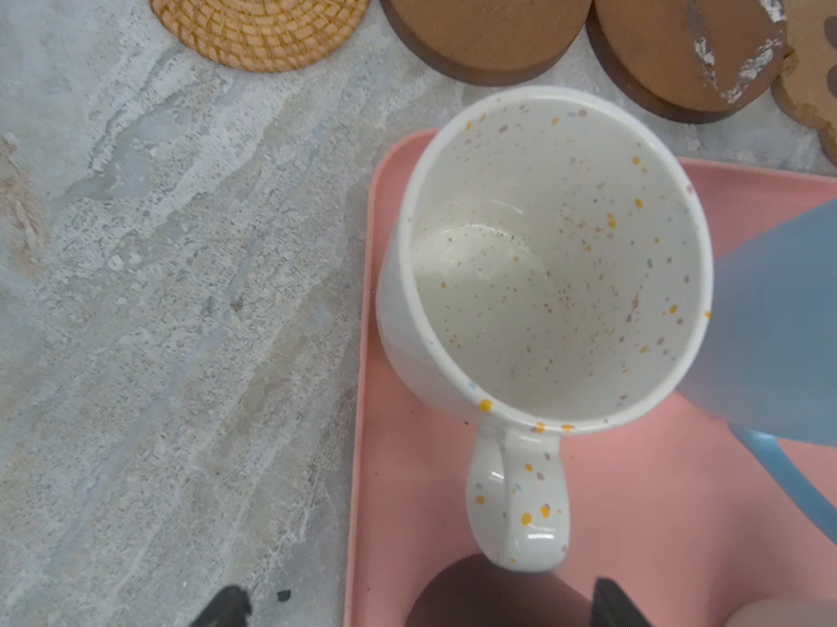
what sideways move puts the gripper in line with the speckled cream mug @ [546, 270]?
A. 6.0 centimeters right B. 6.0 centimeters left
A. 6.0 centimeters right
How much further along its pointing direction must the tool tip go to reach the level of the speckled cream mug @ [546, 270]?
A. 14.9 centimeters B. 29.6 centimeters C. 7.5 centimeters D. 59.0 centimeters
A. 14.9 centimeters
